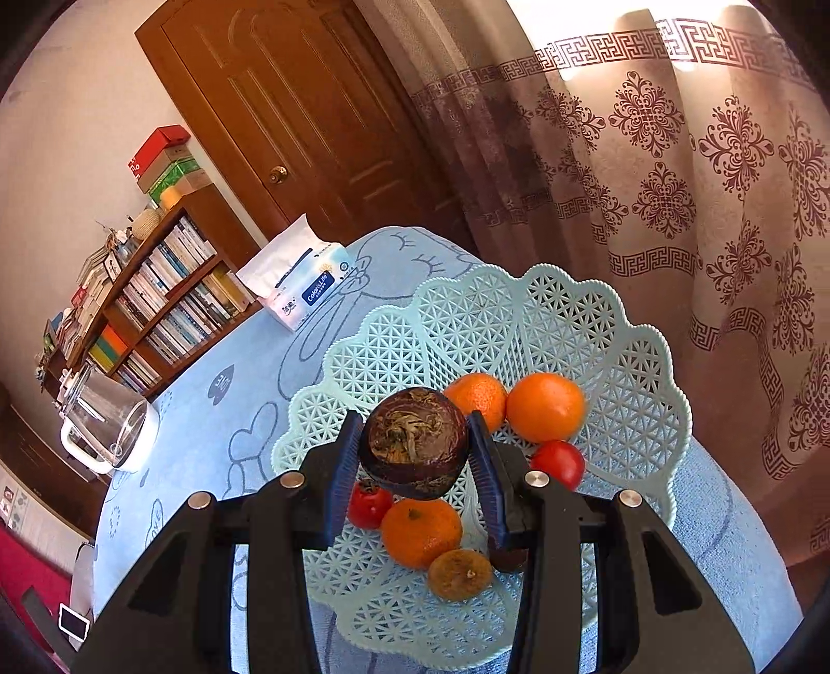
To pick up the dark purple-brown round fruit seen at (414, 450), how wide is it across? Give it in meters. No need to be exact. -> 0.04m.
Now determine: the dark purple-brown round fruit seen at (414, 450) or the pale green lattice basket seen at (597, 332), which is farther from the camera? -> The pale green lattice basket.
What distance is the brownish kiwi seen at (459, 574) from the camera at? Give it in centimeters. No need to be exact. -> 10cm.
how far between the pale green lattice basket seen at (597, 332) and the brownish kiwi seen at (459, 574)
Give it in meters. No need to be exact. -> 0.14m.
